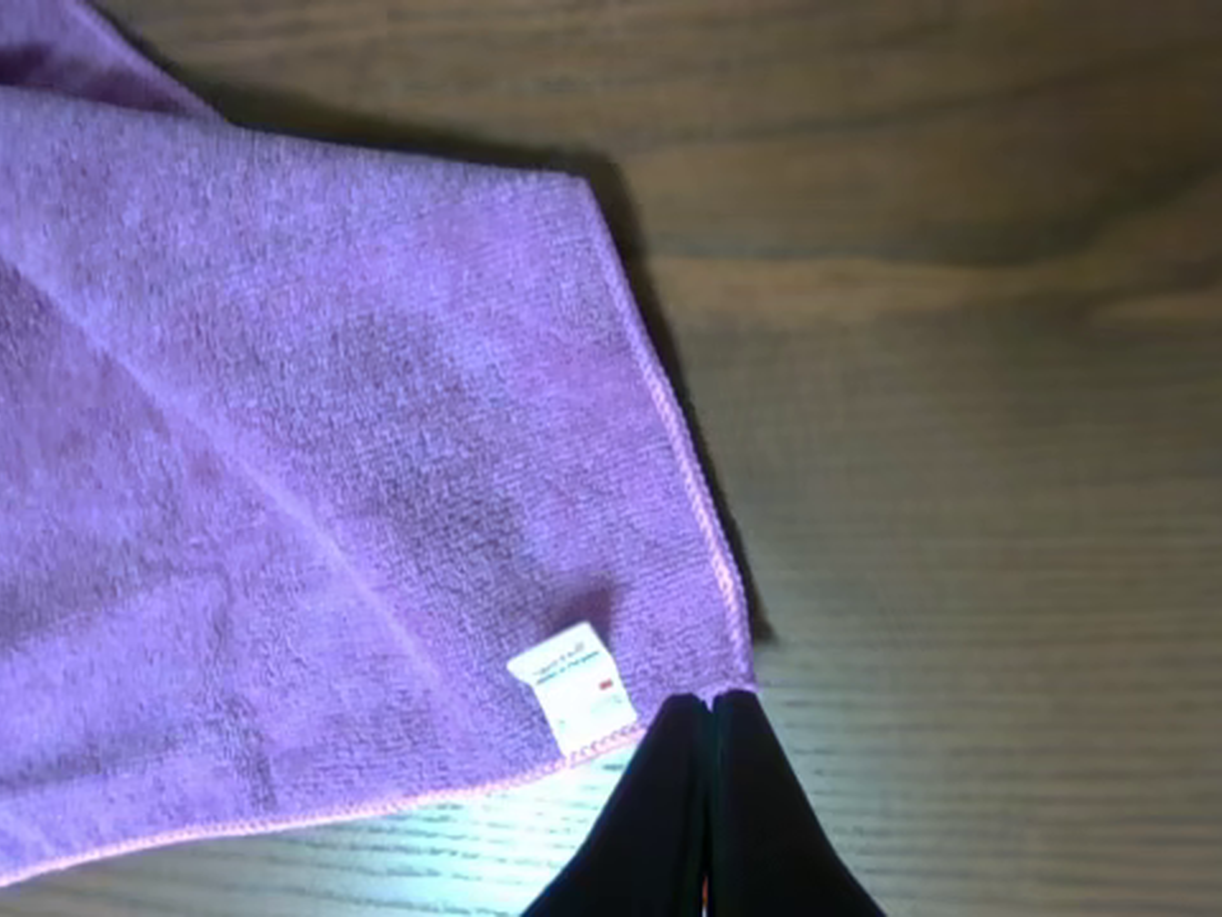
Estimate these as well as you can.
The cloth at column 296, row 459 stays where it is. Does the small white tag need to be moved left or right to reach it? Answer: left
Is the width of the small white tag over 1 centimeter? Reply YES or NO. Answer: YES
To reach the small white tag, which vertical direction in the picture must the cloth at column 296, row 459 travel? Answer: down
